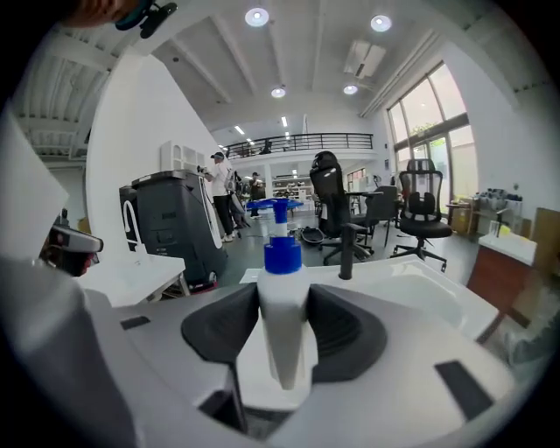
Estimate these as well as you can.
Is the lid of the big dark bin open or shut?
Shut.
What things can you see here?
I can see a white bottle with a blue top, gripper fingers, a white sink, office chairs, a large dark bin, people, windows and ceiling lights.
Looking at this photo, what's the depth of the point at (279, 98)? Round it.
5.0 m
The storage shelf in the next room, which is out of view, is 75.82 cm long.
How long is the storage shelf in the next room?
The storage shelf in the next room is 75.82 cm long.
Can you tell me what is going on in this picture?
A gripper holds a white bottle with a blue top near a white sink in a bright, high-ceilinged workspace with office chairs and people in the background.
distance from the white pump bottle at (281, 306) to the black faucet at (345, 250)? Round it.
0.3 m
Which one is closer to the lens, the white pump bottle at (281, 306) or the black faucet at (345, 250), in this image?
the white pump bottle
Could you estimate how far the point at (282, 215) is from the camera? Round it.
0.1 m
